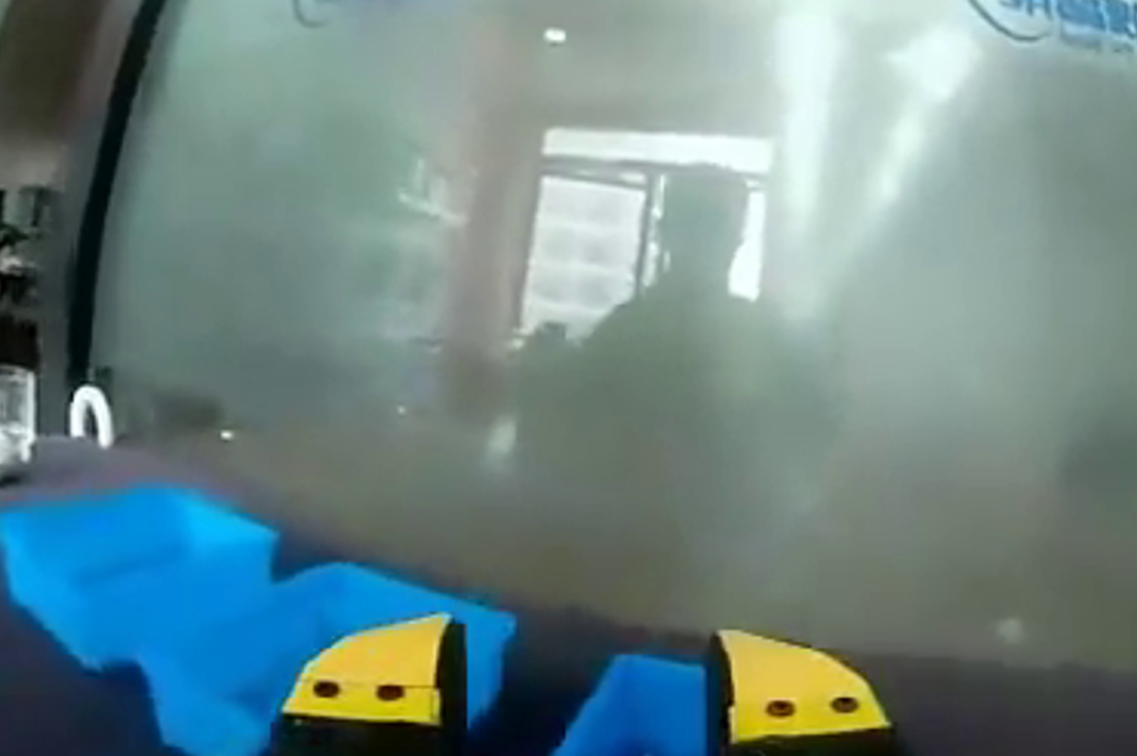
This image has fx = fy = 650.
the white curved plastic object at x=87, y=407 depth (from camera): 0.614 metres
